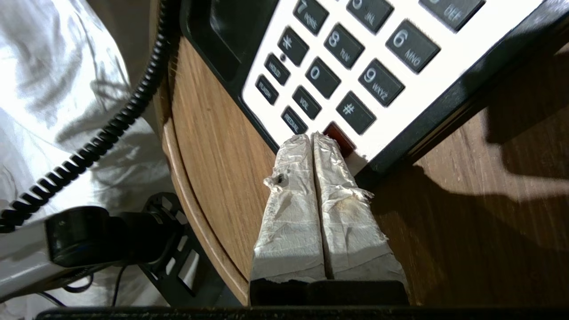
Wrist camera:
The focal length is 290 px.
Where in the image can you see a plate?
no plate in view
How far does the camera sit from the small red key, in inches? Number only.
4.7
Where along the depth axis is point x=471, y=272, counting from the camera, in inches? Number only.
5.2
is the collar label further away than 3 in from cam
not in this picture
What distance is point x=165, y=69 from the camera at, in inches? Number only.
10.0
